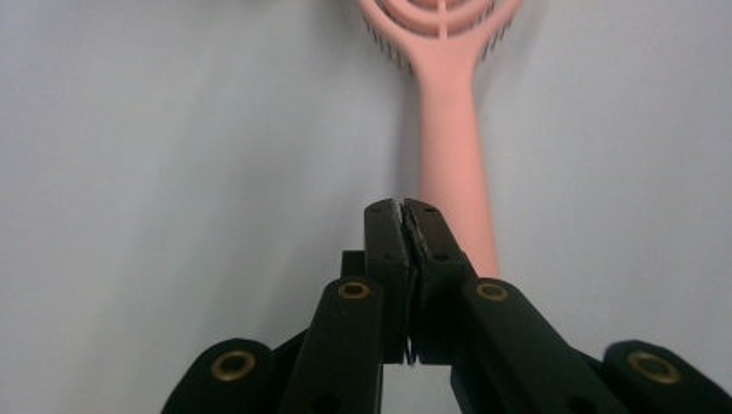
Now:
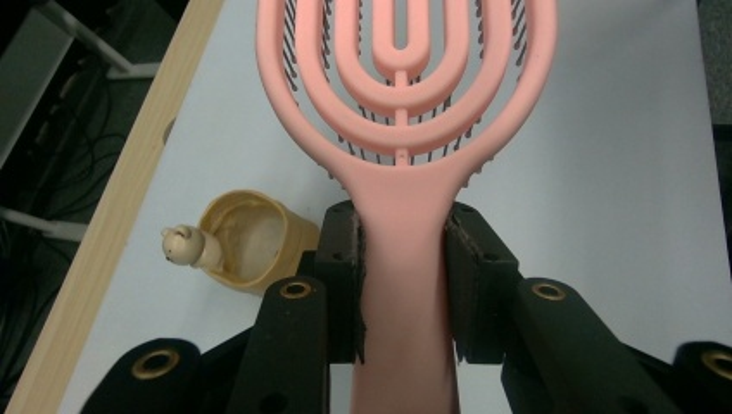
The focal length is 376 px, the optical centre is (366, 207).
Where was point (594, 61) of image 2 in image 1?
out of view
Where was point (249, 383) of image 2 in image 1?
on the gripper
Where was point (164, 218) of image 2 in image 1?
out of view
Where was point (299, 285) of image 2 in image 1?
on the gripper
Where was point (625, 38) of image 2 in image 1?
out of view
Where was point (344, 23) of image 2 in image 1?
out of view
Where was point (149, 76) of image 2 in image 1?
out of view
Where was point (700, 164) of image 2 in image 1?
out of view
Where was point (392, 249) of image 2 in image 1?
moved
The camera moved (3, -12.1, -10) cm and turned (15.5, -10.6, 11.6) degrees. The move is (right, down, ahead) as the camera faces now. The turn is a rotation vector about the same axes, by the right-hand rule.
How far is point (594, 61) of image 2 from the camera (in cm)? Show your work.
Match in image 1: out of view, so can't triangulate
Depth ≈ 31.0 cm
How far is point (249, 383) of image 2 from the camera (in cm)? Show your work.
Match in image 1: it moves with the camera, so can't triangulate
Depth ≈ 4.8 cm
